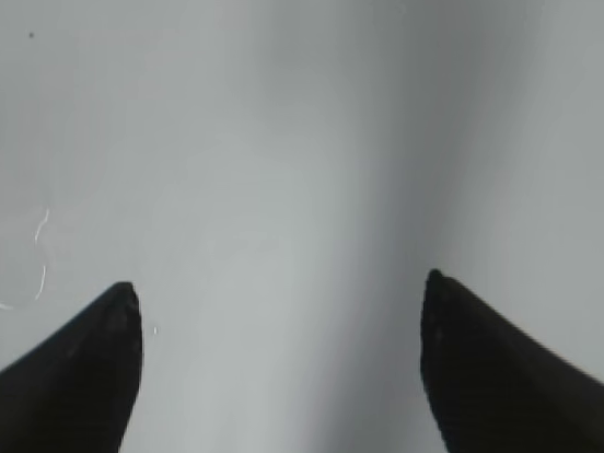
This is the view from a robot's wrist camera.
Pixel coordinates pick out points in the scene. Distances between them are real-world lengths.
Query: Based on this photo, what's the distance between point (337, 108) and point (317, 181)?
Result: 4.0 cm
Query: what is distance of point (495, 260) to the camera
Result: 29.9 cm
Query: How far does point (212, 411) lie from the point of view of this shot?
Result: 32.4 cm
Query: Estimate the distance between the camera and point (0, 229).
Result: 30.5 cm
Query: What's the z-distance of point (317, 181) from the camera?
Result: 29.4 cm
